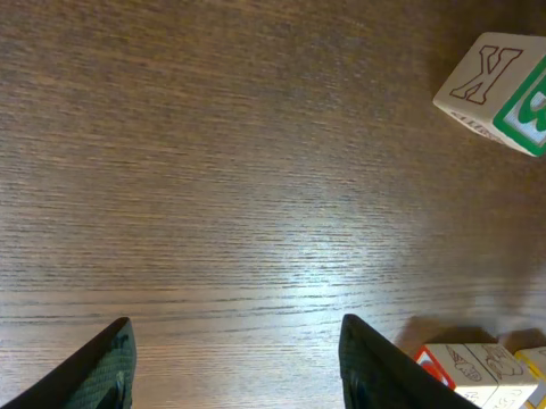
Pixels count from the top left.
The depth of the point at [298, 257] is 6.9 in.
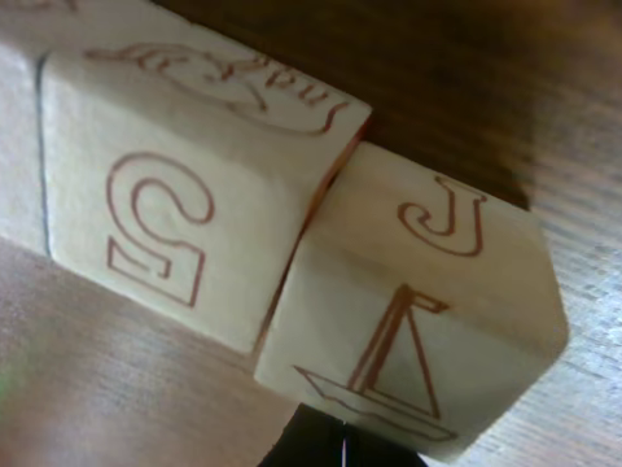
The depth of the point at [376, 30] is 2.3 in.
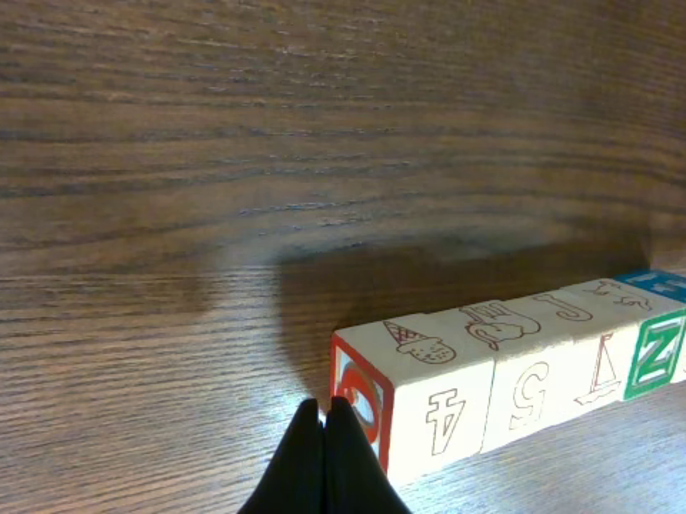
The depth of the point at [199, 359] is 4.4 in.
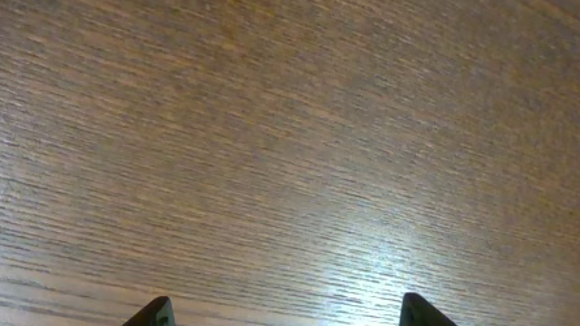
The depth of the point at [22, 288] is 6.2 in.
